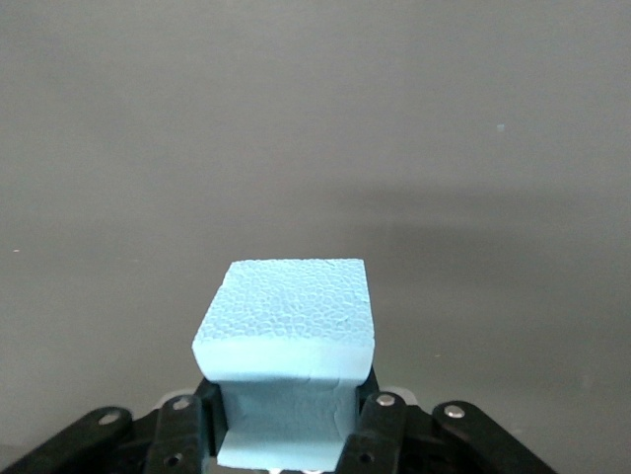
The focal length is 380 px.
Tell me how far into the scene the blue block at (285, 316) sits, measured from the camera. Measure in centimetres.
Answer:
13.2 centimetres
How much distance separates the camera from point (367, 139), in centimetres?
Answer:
49.6 centimetres
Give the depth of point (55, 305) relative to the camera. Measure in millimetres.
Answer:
617 millimetres
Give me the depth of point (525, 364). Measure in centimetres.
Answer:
62.2 centimetres
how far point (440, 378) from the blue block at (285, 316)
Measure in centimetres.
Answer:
59.0 centimetres
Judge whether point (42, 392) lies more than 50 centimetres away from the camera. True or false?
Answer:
true
